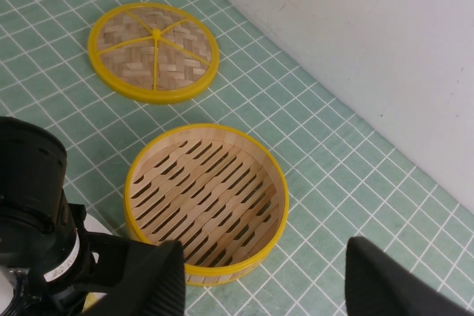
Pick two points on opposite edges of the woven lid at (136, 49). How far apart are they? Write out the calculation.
Real span ≈ 22.5 cm
Edge pixels: (89, 40), (217, 65)
Span in pixels = √((217 - 89)² + (65 - 40)²) = 130 px
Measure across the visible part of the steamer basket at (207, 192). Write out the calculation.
Real span ≈ 22.3 cm
Edge pixels: (144, 148), (270, 251)
Span in pixels = √((270 - 144)² + (251 - 148)²) = 163 px
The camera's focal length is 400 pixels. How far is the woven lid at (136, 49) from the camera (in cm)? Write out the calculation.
Depth = focal length · real span / span in pixels = 400 · 22.5 / 130 = 69.2 cm
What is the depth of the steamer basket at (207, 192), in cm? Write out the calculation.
Depth = focal length · real span / span in pixels = 400 · 22.3 / 163 = 54.7 cm
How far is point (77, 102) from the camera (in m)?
0.644
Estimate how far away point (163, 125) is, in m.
0.657
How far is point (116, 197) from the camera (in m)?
0.577
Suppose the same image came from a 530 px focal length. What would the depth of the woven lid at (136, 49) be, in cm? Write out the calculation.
Depth = focal length · real span / span in pixels = 530 · 22.5 / 130 = 91.7 cm
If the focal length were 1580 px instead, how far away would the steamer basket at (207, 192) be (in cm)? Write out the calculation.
Depth = focal length · real span / span in pixels = 1580 · 22.3 / 163 = 216.2 cm
